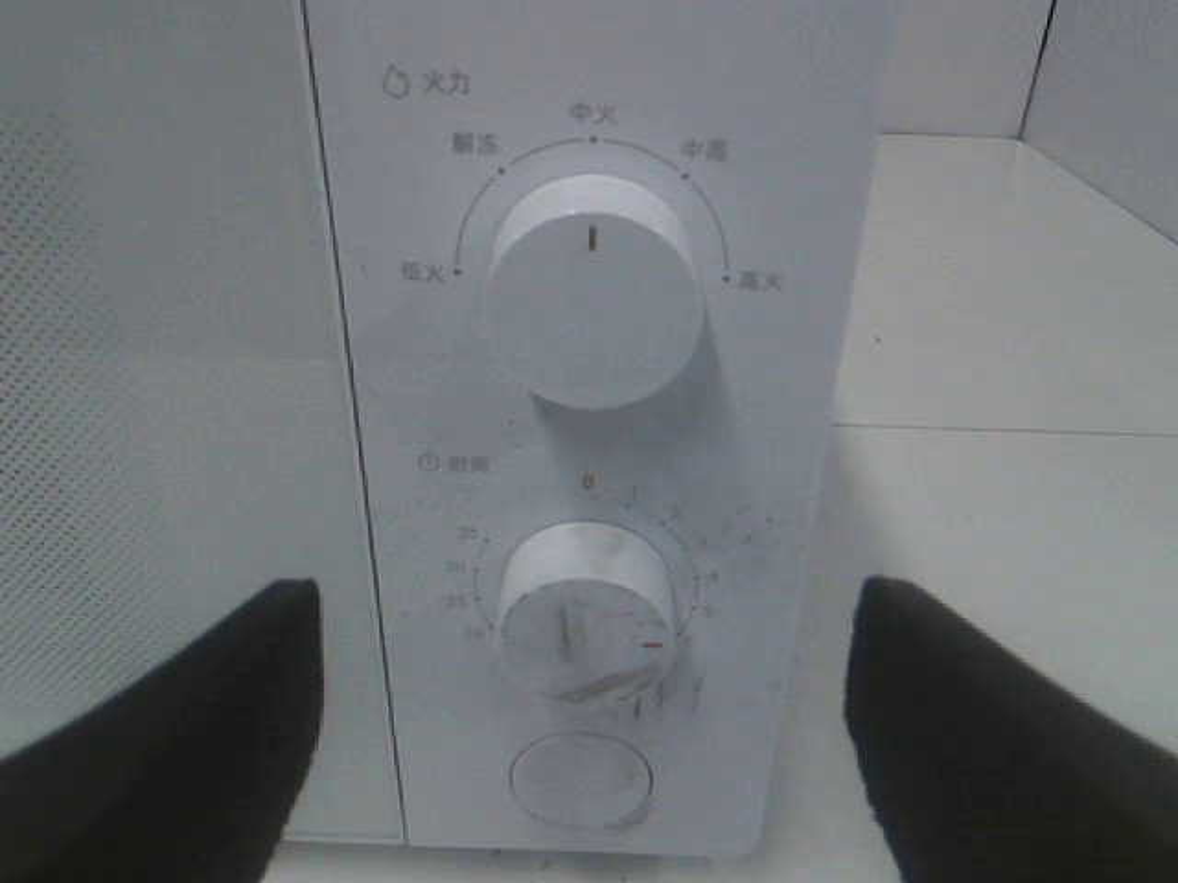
What width must the gripper clear to close on the power knob near (593, 291)? Answer: 3.5cm
How much distance separates the camera from the power knob near (593, 291)? Answer: 14.9cm
Ranking the round button and the timer knob near (584, 611) by distance from the camera, which comes out farther? Answer: the round button
